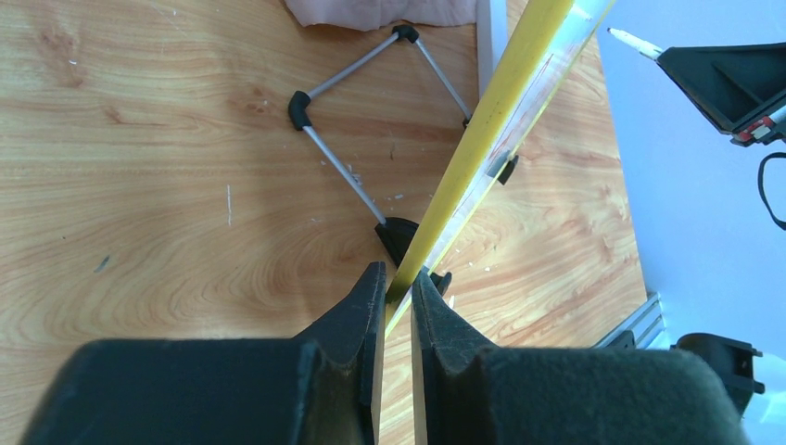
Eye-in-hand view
left shift needed to align gripper with the white marker near <651, 51>?

No

